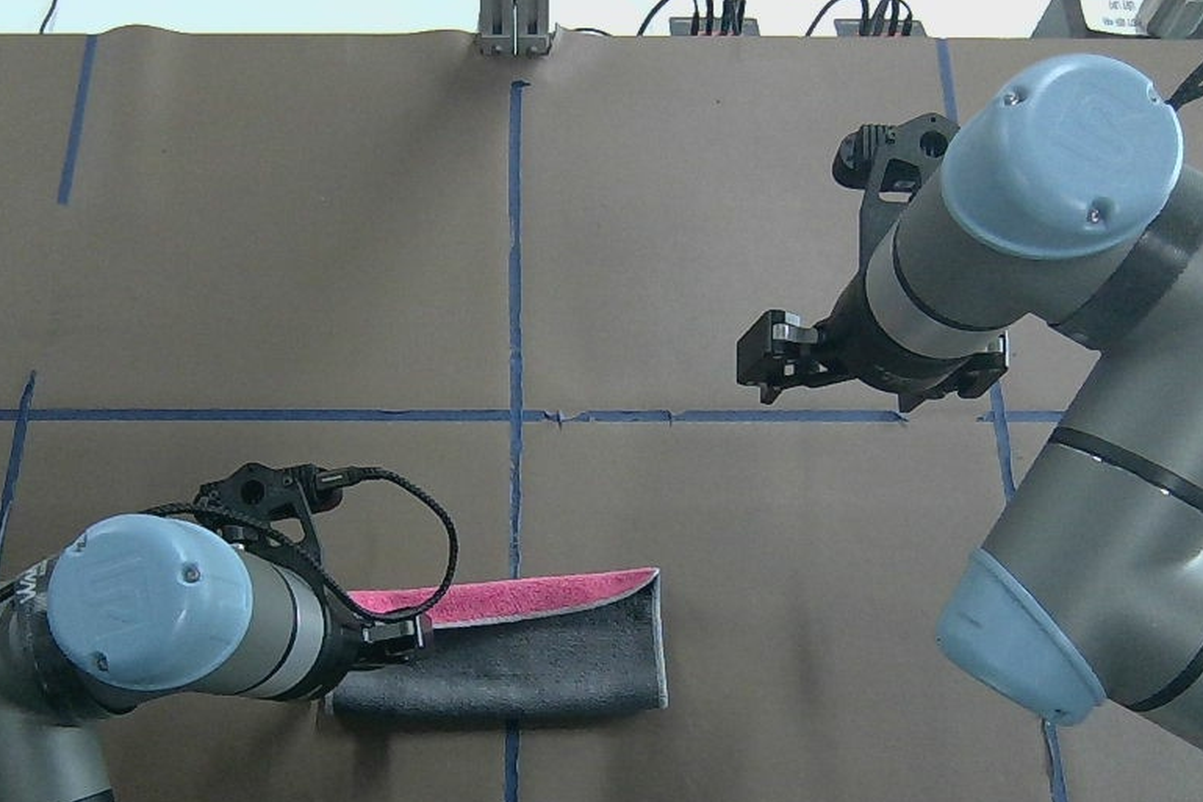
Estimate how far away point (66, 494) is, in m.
0.864
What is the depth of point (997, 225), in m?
0.429
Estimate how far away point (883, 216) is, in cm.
57.5
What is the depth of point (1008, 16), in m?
1.192
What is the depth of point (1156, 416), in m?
0.436
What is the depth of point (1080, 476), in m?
0.450
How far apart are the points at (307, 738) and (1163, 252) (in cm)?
61.6
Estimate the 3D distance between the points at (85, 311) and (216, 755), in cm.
40.6
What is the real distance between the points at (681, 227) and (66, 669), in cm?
66.8
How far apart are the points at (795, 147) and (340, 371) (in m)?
0.459
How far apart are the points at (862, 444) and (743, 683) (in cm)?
22.9
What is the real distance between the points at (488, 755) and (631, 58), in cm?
66.7
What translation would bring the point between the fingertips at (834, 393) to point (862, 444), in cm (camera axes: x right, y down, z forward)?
6.8, 1.9, 16.8
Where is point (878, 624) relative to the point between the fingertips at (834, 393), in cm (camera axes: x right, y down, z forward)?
6.4, 16.2, 11.2
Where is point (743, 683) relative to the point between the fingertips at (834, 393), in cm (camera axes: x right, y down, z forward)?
-4.3, 20.5, 9.4
